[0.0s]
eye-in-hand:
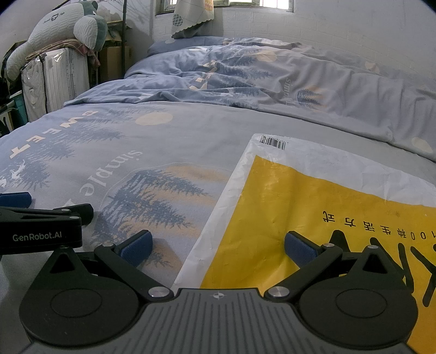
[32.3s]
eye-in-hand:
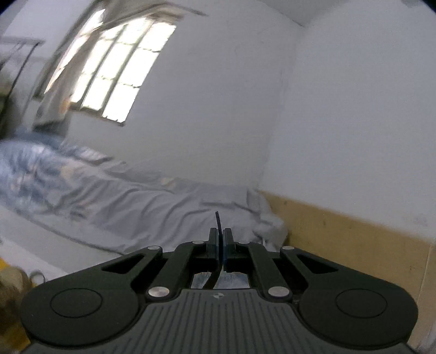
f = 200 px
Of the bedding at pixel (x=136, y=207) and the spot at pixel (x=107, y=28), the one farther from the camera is the spot at pixel (x=107, y=28).
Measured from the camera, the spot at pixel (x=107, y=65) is 130 cm away.
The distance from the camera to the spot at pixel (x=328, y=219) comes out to 87 cm.
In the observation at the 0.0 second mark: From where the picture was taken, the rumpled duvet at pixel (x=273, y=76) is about 62 cm away.
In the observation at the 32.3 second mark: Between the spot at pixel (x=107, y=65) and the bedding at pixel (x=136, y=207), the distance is 129 cm.
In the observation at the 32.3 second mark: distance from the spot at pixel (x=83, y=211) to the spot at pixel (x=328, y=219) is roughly 113 cm
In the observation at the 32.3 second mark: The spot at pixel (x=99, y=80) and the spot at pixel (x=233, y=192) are 138 cm apart.
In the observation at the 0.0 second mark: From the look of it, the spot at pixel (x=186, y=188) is 20 cm from the camera.
